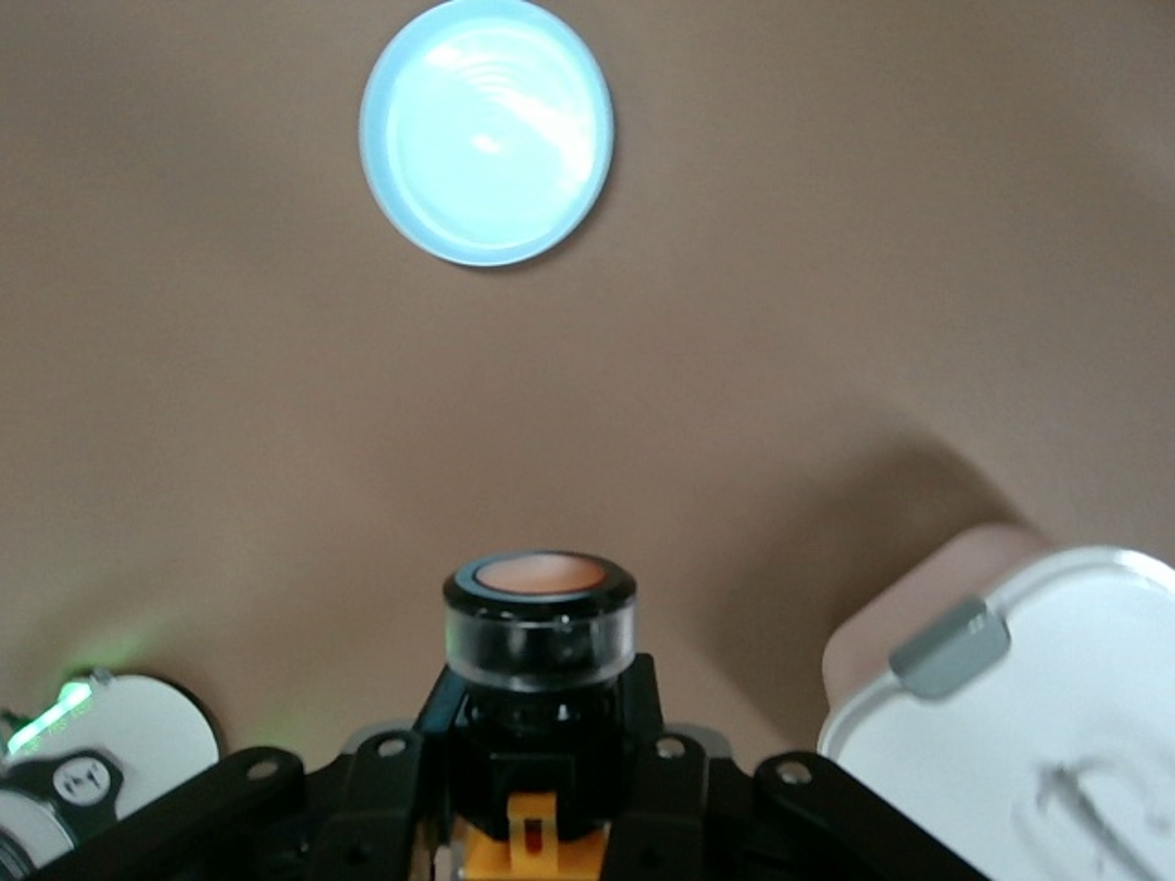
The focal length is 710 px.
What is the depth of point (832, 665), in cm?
52.9
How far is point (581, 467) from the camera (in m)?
0.57
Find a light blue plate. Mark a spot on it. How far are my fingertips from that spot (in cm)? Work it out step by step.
Where the fingertips would meet: pixel (548, 717), depth ≈ 16.4 cm
Light blue plate: pixel (487, 109), depth ≈ 52.4 cm
Forward = object depth - fingertip depth = 52.4 - 16.4 = 36.0 cm
Right of the fingertips ≈ -6.8 cm
Down from the fingertips ≈ -31.3 cm
Total distance = sqrt(forward^2 + right^2 + down^2) = sqrt(36.0^2 + (-6.8)^2 + (-31.3)^2) = 48.2 cm
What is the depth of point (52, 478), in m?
0.64
